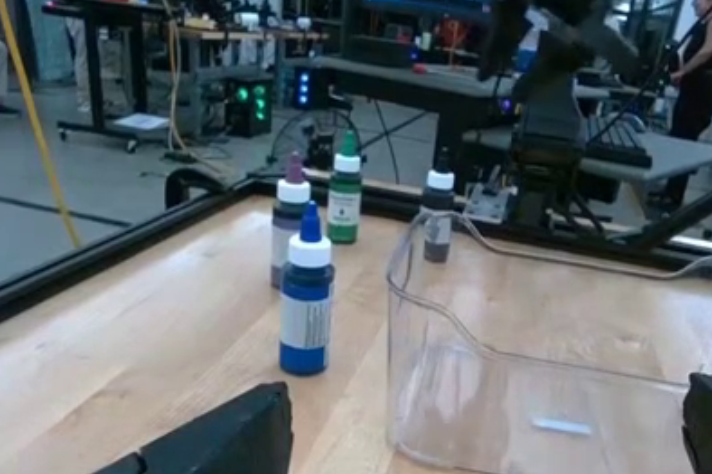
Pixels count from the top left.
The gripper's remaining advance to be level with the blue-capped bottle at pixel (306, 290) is 25.4 cm.
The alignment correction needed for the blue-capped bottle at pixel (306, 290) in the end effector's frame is 9.0 cm left and 7.3 cm down.
